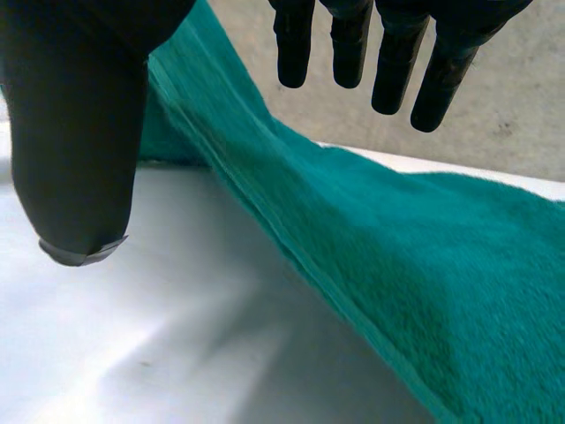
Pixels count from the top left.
- How far is the spot at column 482, row 122 away from the spot at column 530, row 45?
A: 0.197 m
B: 0.078 m
C: 0.124 m
D: 0.313 m
- C
- Compute the norm of the vector from the spot at column 345, row 147 to the spot at column 561, row 146.
A: 1.055 m
B: 0.349 m
C: 0.201 m
D: 0.607 m
- B
- What's the range from the camera to the spot at column 530, row 45?
A: 0.526 m
B: 0.148 m
C: 0.279 m
- A
- Which one is more in the foreground, the spot at column 564, row 115 or the spot at column 310, row 64?
A: the spot at column 564, row 115
B: the spot at column 310, row 64
- A
- please estimate depth for the spot at column 482, row 122
A: 1.031 m
B: 3.240 m
C: 0.582 m
D: 1.828 m
- C
- please estimate depth for the spot at column 561, row 146
A: 1.912 m
B: 0.289 m
C: 0.543 m
D: 1.019 m
- C
- The spot at column 345, row 147 — depth?
A: 0.696 m
B: 2.000 m
C: 3.392 m
D: 1.179 m
- A
